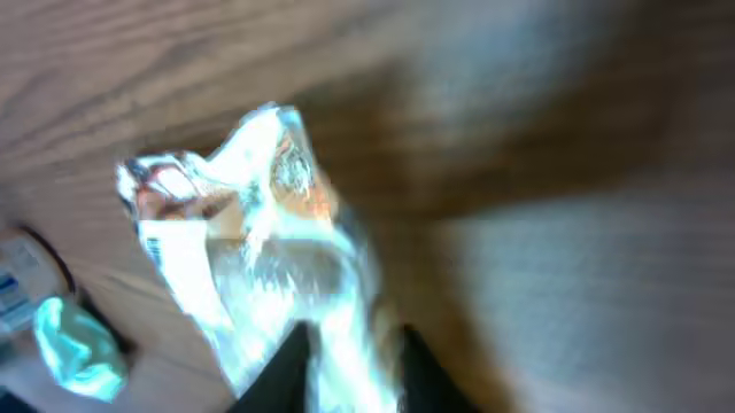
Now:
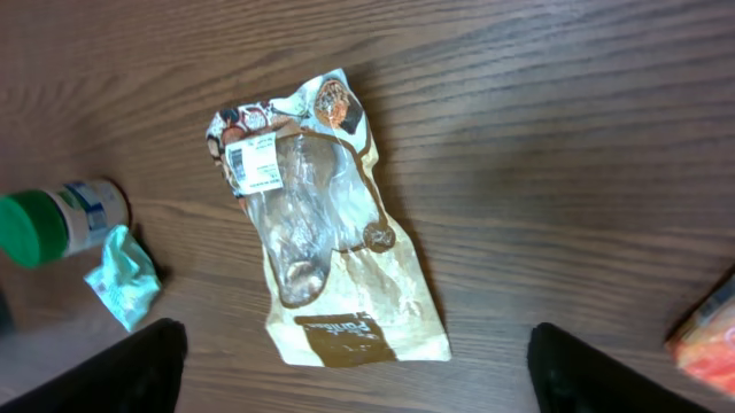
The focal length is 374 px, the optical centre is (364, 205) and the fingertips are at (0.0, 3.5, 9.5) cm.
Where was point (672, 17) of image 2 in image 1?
out of view
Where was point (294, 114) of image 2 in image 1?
[237, 187]
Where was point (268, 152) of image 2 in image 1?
[198, 260]
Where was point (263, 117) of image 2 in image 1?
[188, 181]
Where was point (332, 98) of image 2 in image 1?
[302, 162]
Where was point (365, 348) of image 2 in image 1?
out of view
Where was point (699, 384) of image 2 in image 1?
out of view
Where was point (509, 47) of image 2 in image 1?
out of view
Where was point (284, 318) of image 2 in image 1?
out of view
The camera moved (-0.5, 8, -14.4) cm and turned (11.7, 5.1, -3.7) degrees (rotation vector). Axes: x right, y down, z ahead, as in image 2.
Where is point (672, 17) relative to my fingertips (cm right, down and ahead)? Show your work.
In image 1: out of view, so can't triangulate
Estimated depth ≈ 18.4 cm
Right of the camera ≈ 15.3 cm
Down from the camera ≈ -9.3 cm
From the fingertips = (right, down, depth) - fingertips = (15.3, -9.3, 18.4) - (0.0, 3.5, 9.5) = (15.3, -12.8, 8.9) cm
Between the fingers? no
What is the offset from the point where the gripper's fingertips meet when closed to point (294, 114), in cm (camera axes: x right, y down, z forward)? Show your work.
In image 1: (237, 187)
Lens distortion: small
Corrected for the turn = (237, 187) rotated by (-11.7, -5.1, 3.7) degrees = (196, 255)
Shift in y = 255 - 114 = 141 px
Pixels from centre = 255 - 205 = 50 px
Depth = (focal length × move down - pixels from centre × move ahead) / shift = (374 × 8 - 50 × (-14.4)) / 141 = (2992 - (-720)) / 141 = 3712 / 141 = 26.3 cm
Right of the camera = (x - centre x) × depth / focal length = (294 - 364) × 26.3 / 374 = -4.9 cm
Down from the camera = (y - centre y) × depth / focal length = (114 - 205) × 26.3 / 374 = -6.4 cm
From the fingertips = (right, down, depth) - fingertips = (-4.9, -6.4, 26.3) - (0.0, 3.5, 9.5) = (-4.9, -9.9, 16.8) cm
Between the fingers? no
